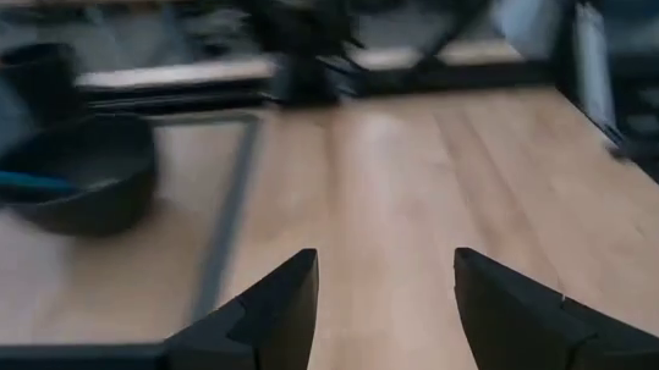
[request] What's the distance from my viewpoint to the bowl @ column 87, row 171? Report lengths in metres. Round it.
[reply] 0.44
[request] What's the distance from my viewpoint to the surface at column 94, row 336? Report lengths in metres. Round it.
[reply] 0.31
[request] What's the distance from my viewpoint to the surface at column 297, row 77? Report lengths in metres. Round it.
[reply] 0.57
